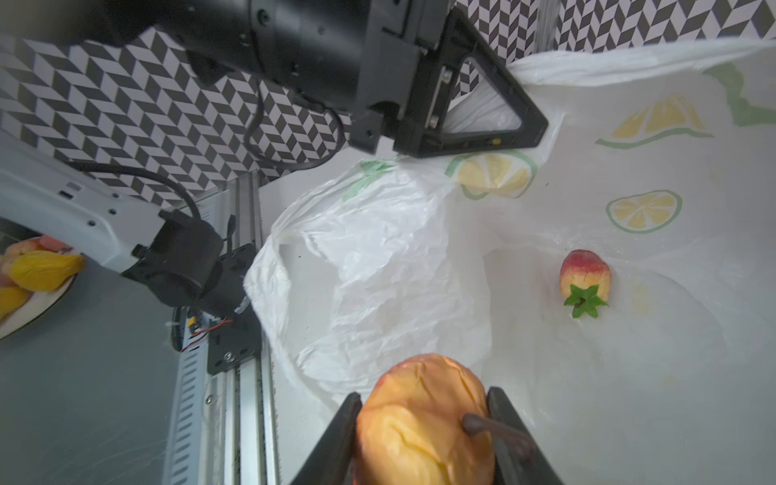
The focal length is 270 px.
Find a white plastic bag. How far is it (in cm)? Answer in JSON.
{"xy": [642, 391], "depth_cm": 26.2}
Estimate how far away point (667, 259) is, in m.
0.314
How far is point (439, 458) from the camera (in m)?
0.065
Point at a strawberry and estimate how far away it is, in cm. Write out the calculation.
Position in the image: (586, 275)
Endpoints: (584, 312), (586, 250)
Size in the image = √((586 − 584)² + (312 − 250)²) = 62 px
Actual size ≈ 6.7 cm
Depth = focal length × actual size ÷ size in the image = 270 × 6.7 ÷ 62 = 29.2 cm
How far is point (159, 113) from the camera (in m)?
0.467
